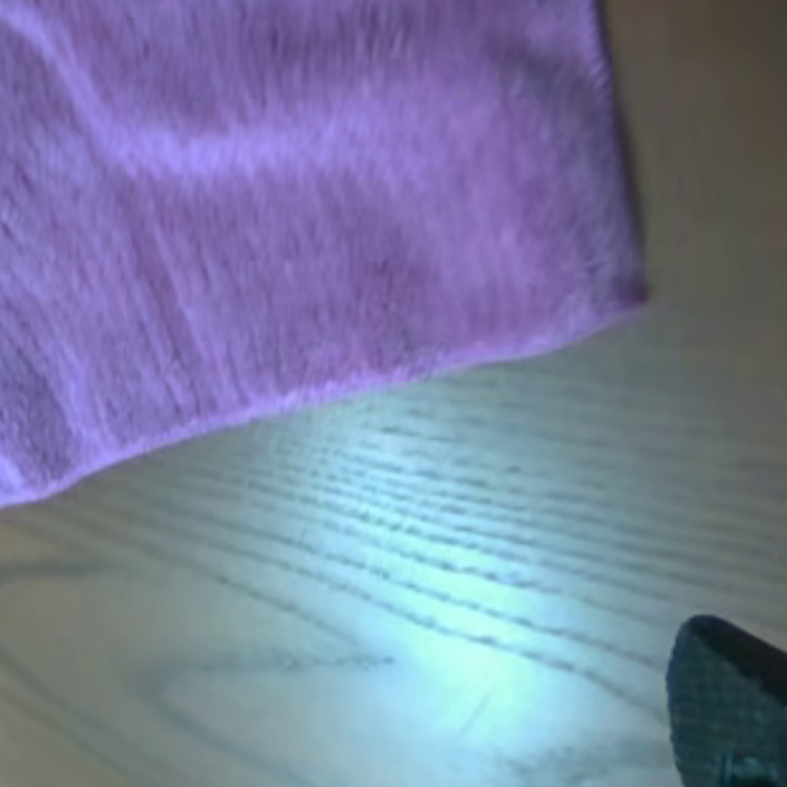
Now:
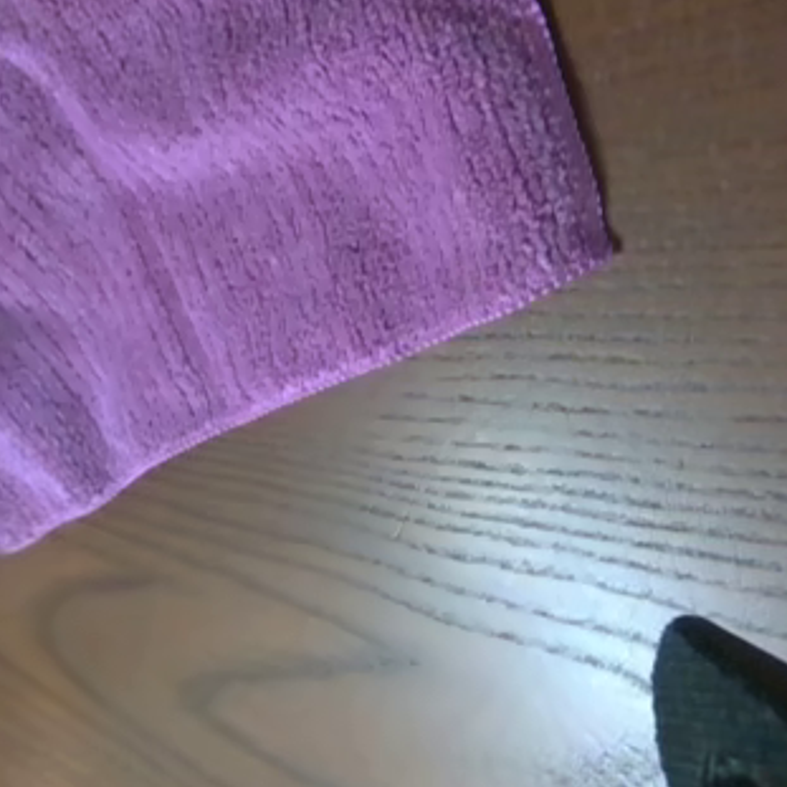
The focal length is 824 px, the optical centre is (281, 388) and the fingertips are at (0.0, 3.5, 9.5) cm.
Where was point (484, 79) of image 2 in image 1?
[550, 132]
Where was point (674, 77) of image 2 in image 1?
[725, 155]
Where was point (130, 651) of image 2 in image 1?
[73, 636]
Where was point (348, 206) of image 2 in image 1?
[378, 227]
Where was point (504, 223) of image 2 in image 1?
[553, 270]
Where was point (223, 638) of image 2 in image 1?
[182, 628]
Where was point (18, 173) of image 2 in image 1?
[6, 144]
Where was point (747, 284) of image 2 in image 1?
[766, 345]
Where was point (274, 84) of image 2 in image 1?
[322, 99]
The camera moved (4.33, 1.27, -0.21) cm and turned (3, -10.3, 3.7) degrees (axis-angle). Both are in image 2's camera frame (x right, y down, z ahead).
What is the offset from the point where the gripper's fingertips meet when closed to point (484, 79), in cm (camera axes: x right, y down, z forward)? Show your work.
Same point in image 1: (550, 132)
Lens distortion: small
Without the rotation = (550, 132) rotated by (-3, 10.3, -3.7) degrees = (703, 138)
Disparity in x = 703 - 484 = 219 px
Pixels from centre = 703 - 281 = 422 px
Depth = (focal length * move right - pixels from centre * move ahead) / disparity = (824 * 4.33 - 422 * (-0.21)) / 219 = (3567.92 - (-88.62)) / 219 = 3656.54 / 219 = 16.7 cm
Right of the camera = (x - centre x) * depth / focal length = (484 - 281) * 16.7 / 824 = 4.1 cm
Down from the camera = (y - centre y) * depth / focal length = (79 - 388) * 16.7 / 824 = -6.3 cm
From the fingertips = (right, down, depth) - fingertips = (4.1, -6.3, 16.7) - (0.0, 3.5, 9.5) = (4.1, -9.8, 7.2) cm
Would the fingertips close on that exact spot? no
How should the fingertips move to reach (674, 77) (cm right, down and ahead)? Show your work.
Same point in image 1: (725, 155)
Lens distortion: small
Without the rotation = (725, 155) rotated by (-3, 10.3, -3.7) degrees = (913, 139)
Disparity in x = 913 - 674 = 239 px
Pixels from centre = 913 - 281 = 632 px
Depth = (focal length * move right - pixels from centre * move ahead) / disparity = (824 * 4.33 - 632 * (-0.21)) / 239 = (3567.92 - (-132.72)) / 239 = 3700.64 / 239 = 15.5 cm
Right of the camera = (x - centre x) * depth / focal length = (674 - 281) * 15.5 / 824 = 7.4 cm
Down from the camera = (y - centre y) * depth / focal length = (77 - 388) * 15.5 / 824 = -5.9 cm
From the fingertips = (right, down, depth) - fingertips = (7.4, -5.9, 15.5) - (0.0, 3.5, 9.5) = (7.4, -9.4, 6.0) cm
Would the fingertips close on that exact spot? no
